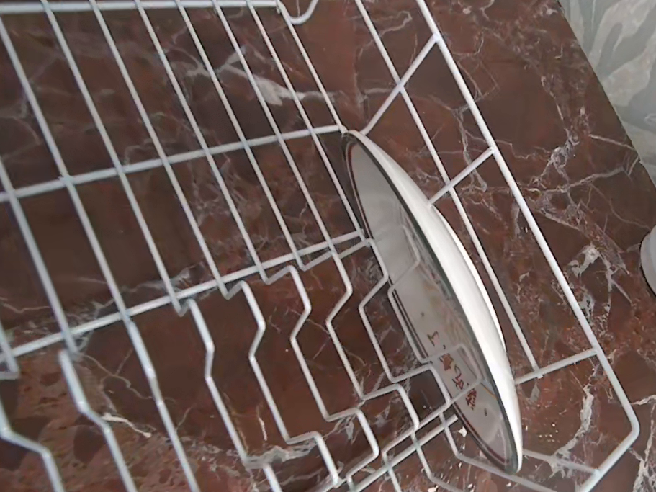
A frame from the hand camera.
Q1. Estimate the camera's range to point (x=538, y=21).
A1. 57.7 centimetres

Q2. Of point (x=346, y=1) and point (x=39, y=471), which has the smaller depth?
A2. point (x=39, y=471)

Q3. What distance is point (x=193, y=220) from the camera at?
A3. 35.8 centimetres

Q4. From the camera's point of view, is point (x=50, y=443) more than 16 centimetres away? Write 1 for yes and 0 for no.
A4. 1

